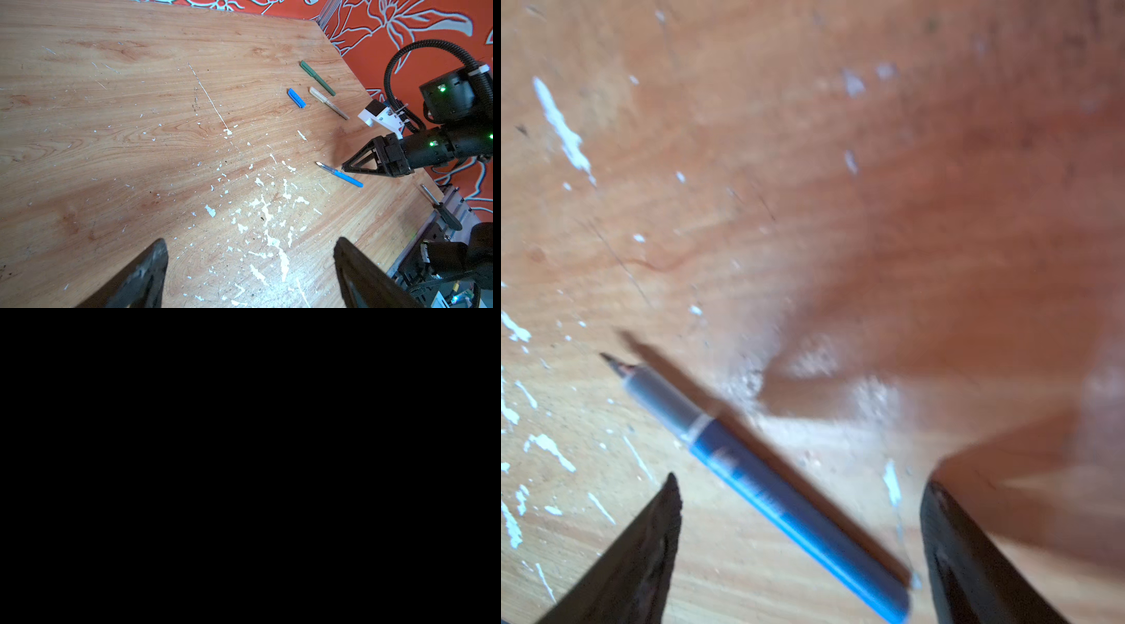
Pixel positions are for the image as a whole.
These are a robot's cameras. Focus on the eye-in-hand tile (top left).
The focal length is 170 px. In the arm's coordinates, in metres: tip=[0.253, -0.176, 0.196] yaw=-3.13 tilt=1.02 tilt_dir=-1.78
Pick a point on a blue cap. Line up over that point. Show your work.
Blue cap: at (296, 98)
Where the gripper would land: (205, 251)
Offset right in the image ≈ 0.189 m
Offset up in the image ≈ 0.315 m
Image right, in the arm's axes = (cos(yaw), sin(yaw)) = (cos(-3.13), sin(-3.13)) = (-1.000, -0.012)
Image up, in the arm's axes = (-sin(yaw), cos(yaw)) = (0.012, -1.000)
Move = offset right × image right + offset up × image up = 0.189 × (-1.000, -0.012) + 0.315 × (0.012, -1.000) = (-0.185, -0.317) m
Target = tip + move = (0.253, -0.176) + (-0.185, -0.317) = (0.068, -0.493) m
Distance to move = √((-0.185)² + (-0.317)²) = 0.367 m
Already lined up (within 0.02 m)? 0.367 ≥ 0.02, so no
